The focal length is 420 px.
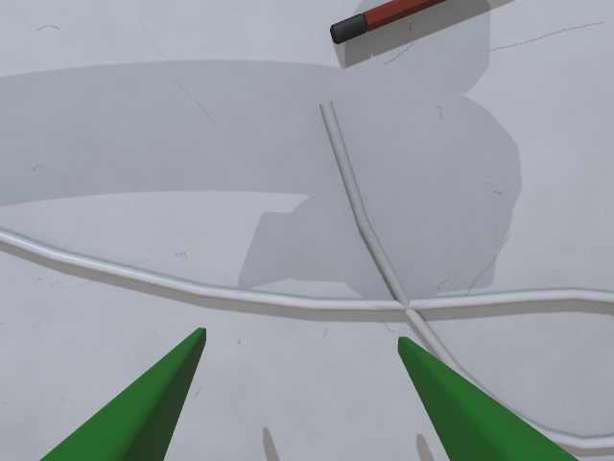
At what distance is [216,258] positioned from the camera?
0.202 meters

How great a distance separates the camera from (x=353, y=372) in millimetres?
217

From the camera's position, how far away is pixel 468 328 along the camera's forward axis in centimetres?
21.5

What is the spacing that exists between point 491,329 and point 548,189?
7.2 cm

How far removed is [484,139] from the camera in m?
0.198

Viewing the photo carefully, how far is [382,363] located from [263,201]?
0.102 m

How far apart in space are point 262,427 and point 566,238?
6.99 inches

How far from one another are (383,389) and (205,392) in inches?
3.59

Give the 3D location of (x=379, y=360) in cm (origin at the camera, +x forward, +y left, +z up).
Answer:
(21.6, -3.6, -6.6)

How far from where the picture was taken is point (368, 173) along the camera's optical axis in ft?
0.649

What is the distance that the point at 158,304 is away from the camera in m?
0.205

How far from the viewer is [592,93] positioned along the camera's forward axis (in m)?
0.196

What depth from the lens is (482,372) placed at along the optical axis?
22.0 centimetres

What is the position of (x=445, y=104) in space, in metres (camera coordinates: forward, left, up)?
(0.194, -0.062, 0.056)

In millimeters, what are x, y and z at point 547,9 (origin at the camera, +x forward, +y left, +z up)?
(188, -103, 95)

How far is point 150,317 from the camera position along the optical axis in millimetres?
206
